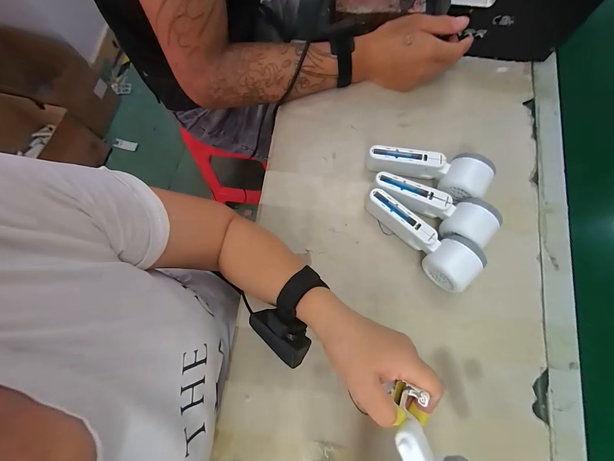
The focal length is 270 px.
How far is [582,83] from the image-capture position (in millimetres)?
1039

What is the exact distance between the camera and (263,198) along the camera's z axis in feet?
1.334

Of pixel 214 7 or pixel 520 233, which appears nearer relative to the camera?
pixel 214 7

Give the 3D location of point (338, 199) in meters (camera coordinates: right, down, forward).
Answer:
(0.048, -0.048, 0.409)

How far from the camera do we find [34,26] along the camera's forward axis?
942 mm

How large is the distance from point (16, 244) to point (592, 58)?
1602 mm

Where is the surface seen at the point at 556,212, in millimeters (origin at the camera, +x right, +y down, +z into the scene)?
(361, -26, 388)

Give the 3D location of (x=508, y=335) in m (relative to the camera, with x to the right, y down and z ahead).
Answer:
(0.265, 0.137, 0.353)

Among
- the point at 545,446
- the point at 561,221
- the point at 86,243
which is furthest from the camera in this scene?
the point at 561,221

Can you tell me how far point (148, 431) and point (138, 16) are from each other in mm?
479

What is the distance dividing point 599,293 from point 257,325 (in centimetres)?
65.2

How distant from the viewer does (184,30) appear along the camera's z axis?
13.03 inches

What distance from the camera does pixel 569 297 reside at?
356 millimetres

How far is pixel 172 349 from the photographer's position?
9.15 inches

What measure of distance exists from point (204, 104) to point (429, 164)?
0.354m

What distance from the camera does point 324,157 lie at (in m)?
0.418

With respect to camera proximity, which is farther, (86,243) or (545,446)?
(545,446)

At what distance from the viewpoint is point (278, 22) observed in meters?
0.582

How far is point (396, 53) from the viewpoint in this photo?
1.259 ft

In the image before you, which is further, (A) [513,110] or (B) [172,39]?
(A) [513,110]

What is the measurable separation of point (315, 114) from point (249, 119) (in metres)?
0.213

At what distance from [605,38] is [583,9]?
997 mm

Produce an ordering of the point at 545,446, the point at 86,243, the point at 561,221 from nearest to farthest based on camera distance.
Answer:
the point at 86,243 → the point at 545,446 → the point at 561,221
